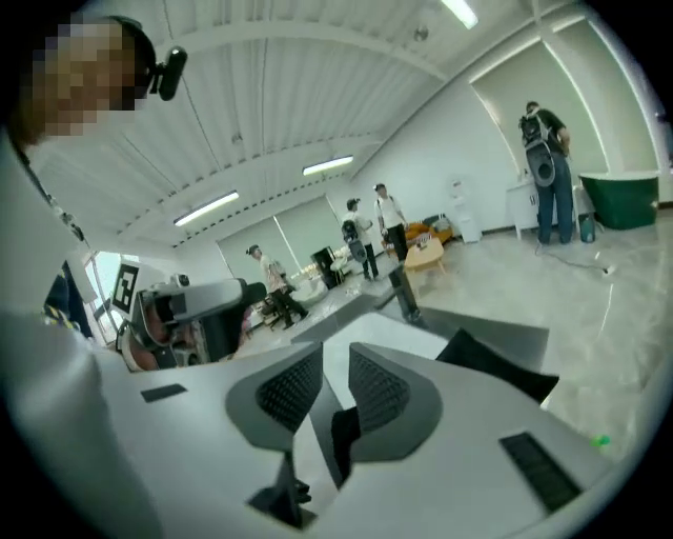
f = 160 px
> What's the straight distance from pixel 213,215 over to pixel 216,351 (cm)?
422.3 centimetres
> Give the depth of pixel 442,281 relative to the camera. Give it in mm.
1952 millimetres
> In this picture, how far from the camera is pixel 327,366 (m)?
0.498 metres
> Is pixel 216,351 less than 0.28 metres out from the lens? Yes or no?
Yes
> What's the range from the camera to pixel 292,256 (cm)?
451.8 centimetres
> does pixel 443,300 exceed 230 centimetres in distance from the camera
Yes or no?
No
